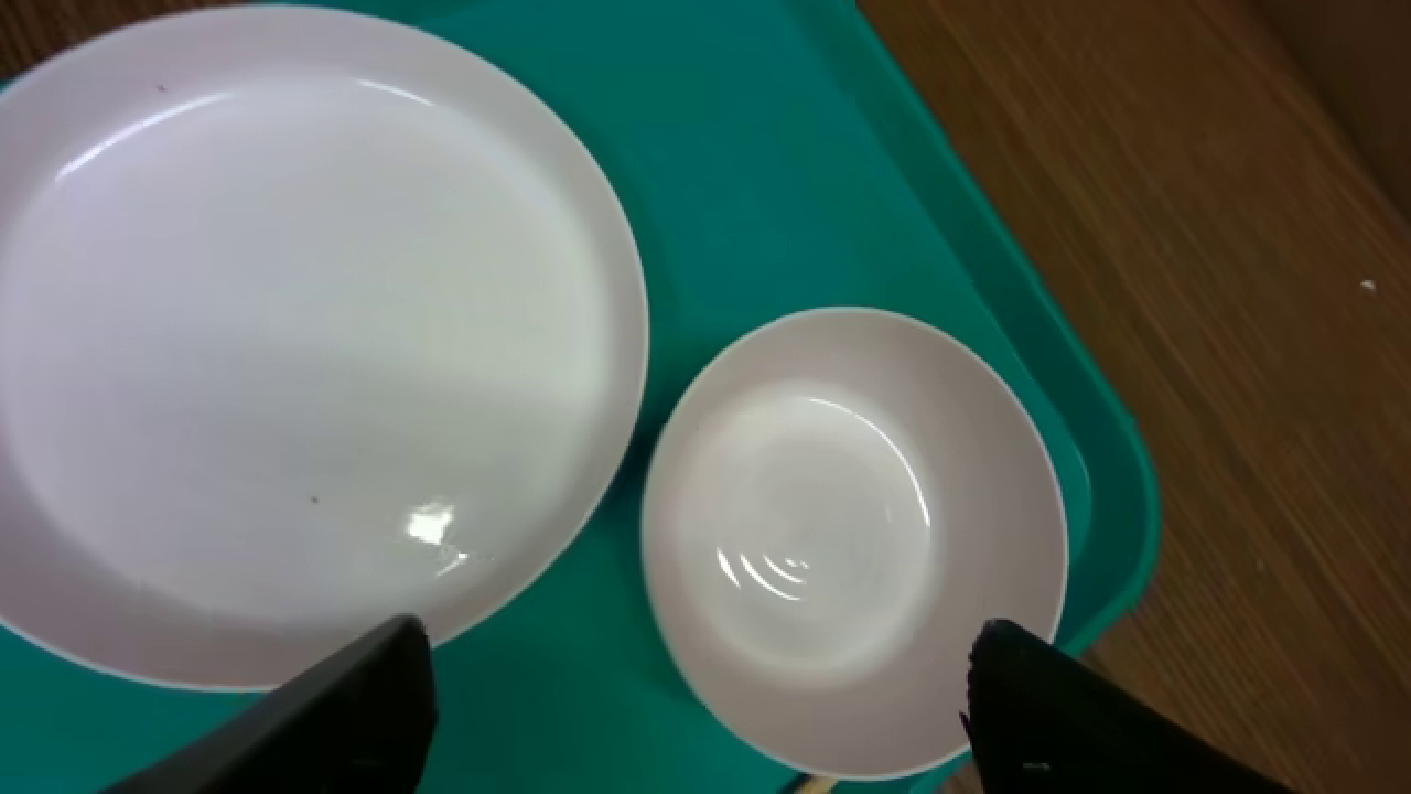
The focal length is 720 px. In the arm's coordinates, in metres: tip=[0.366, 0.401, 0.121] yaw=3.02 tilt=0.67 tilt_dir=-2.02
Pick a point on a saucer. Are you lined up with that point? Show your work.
Saucer: at (849, 530)
Spot straight below the gripper: (596, 592)
Error right in the picture ~ 0.080 m
Error up in the picture ~ 0.019 m
Picture right, in the arm's axes = (cos(yaw), sin(yaw)) = (cos(3.02), sin(3.02)) = (-0.993, 0.121)
Picture up, in the arm's axes = (-sin(yaw), cos(yaw)) = (-0.121, -0.993)
Move = error right * picture right + error up * picture up = 0.080 * (-0.993, 0.121) + 0.019 * (-0.121, -0.993) = (-0.082, -0.009) m
New position = tip + move = (0.366, 0.401) + (-0.082, -0.009) = (0.284, 0.392) m
Distance to move = sqrt((-0.082)**2 + (-0.009)**2) = 0.082 m
Lined up (within 0.02 m)? 0.082 >= 0.02, so no
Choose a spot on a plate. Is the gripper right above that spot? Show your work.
Plate: at (289, 309)
Spot straight below the gripper: (596, 592)
Error right in the picture ~ -0.092 m
Error up in the picture ~ 0.080 m
Picture right, in the arm's axes = (cos(yaw), sin(yaw)) = (cos(3.02), sin(3.02)) = (-0.993, 0.121)
Picture up, in the arm's axes = (-sin(yaw), cos(yaw)) = (-0.121, -0.993)
Move = error right * picture right + error up * picture up = -0.092 * (-0.993, 0.121) + 0.080 * (-0.121, -0.993) = (0.082, -0.091) m
New position = tip + move = (0.366, 0.401) + (0.082, -0.091) = (0.448, 0.310) m
Distance to move = sqrt(0.082**2 + (-0.091)**2) = 0.122 m
Lined up (within 0.02 m)? 0.122 >= 0.02, so no
